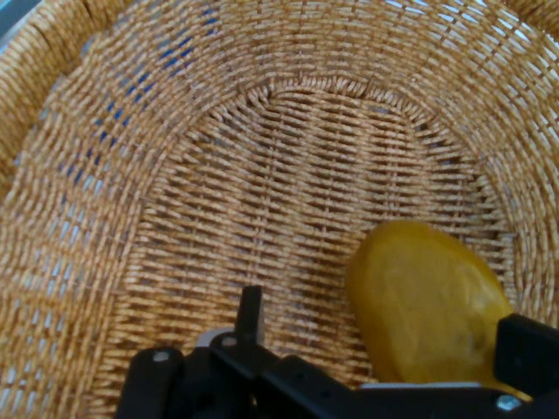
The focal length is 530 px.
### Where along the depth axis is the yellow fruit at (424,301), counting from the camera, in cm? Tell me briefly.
The camera sees the yellow fruit at (424,301) at a depth of 18.5 centimeters.

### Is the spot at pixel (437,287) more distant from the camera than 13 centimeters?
Yes

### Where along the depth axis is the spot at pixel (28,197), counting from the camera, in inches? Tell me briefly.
Looking through the camera, the spot at pixel (28,197) is about 7.6 inches away.

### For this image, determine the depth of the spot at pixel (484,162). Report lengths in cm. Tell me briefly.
The spot at pixel (484,162) sits 25.6 centimeters from the camera.

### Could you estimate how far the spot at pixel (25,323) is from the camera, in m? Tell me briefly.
The spot at pixel (25,323) lies at roughly 0.196 meters from the camera.

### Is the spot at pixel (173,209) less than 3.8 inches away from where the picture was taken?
No

